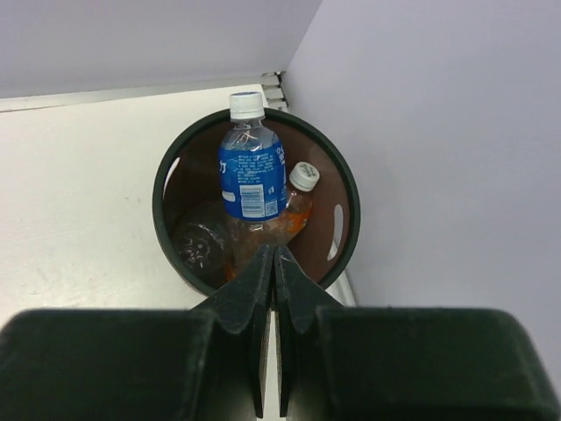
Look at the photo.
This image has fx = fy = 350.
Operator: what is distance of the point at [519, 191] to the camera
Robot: 32.3 cm.
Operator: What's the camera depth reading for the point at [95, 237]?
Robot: 49.0 cm.
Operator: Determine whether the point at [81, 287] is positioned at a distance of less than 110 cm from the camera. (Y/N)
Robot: Y.
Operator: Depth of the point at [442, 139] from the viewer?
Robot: 38.8 cm.
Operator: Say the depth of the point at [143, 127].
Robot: 55.4 cm.
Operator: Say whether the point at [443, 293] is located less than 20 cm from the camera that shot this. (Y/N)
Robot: N.
